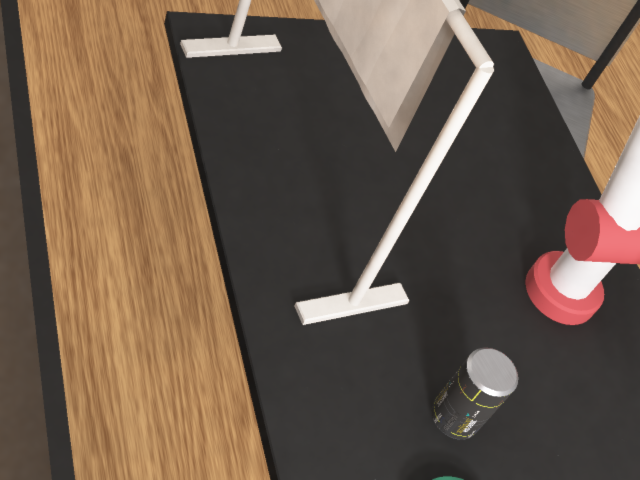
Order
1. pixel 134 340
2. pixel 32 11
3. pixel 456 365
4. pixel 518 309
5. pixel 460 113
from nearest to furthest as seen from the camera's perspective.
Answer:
pixel 460 113 < pixel 456 365 < pixel 518 309 < pixel 134 340 < pixel 32 11

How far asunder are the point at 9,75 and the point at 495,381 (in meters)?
0.665

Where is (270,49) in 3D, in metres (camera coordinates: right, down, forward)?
(-0.078, -0.302, 1.599)

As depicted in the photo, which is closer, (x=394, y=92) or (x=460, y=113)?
(x=460, y=113)

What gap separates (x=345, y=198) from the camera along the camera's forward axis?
4.796ft

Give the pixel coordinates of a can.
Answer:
(474, 393)

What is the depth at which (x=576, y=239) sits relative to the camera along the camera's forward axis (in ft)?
4.438

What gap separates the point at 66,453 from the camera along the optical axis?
35.62 inches

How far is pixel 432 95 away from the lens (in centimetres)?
165.7

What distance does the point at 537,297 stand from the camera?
4.687ft

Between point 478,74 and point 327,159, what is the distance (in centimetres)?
50.8

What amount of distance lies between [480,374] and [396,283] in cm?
23.3

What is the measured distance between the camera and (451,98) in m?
1.667

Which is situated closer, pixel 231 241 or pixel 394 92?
pixel 394 92

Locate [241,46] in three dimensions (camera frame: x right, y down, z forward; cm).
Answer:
(-12.3, -30.3, 157.7)

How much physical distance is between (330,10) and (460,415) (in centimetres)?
52.4

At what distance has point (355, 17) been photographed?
3.951 ft

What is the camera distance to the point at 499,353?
3.978 feet
